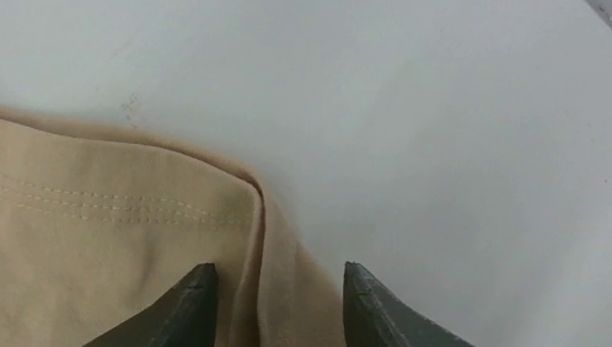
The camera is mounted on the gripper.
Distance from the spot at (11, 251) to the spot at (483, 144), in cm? 15.1 centimetres.
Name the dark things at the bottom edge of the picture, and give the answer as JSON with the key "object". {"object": "gripper fingers"}
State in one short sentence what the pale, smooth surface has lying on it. A piece of tan fabric is lying on the pale surface.
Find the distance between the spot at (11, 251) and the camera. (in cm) 14.1 centimetres.
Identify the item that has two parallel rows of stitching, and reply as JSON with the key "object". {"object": "tan fabric"}
